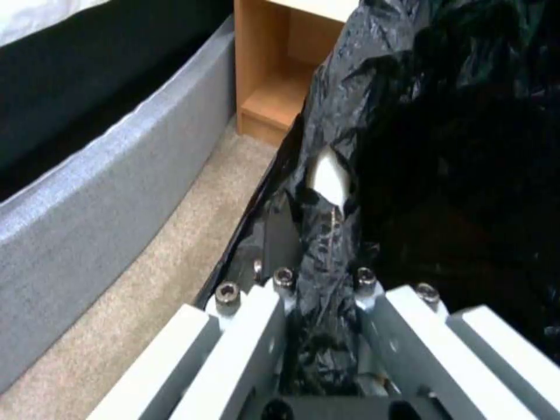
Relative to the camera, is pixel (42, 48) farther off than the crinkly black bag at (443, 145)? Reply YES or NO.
YES
